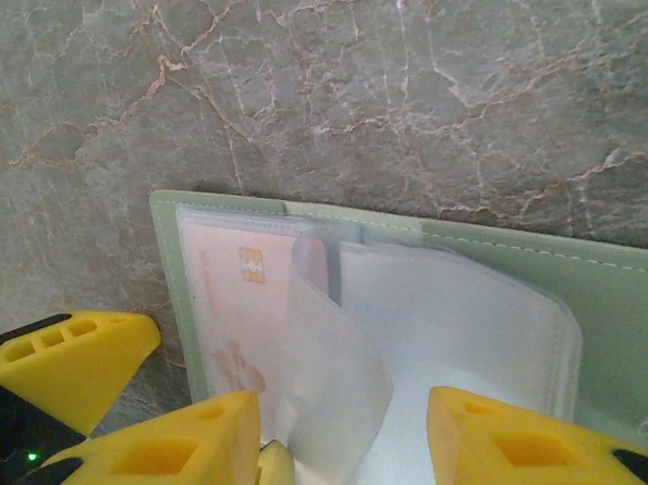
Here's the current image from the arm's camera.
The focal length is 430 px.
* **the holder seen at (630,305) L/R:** Right.
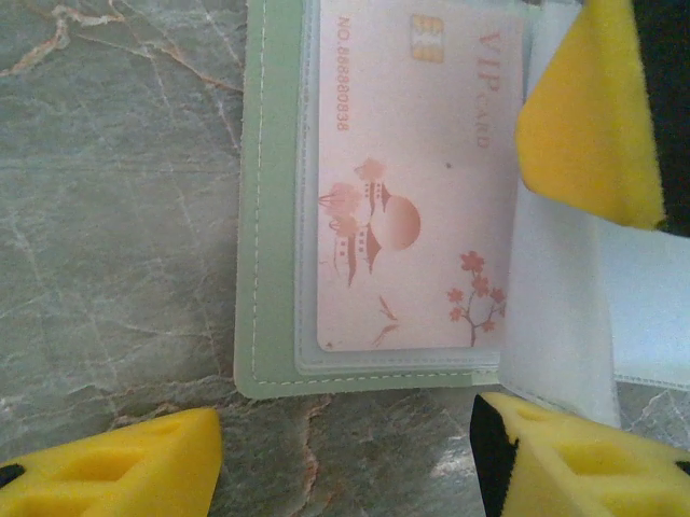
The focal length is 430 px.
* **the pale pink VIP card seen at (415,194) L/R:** Right.
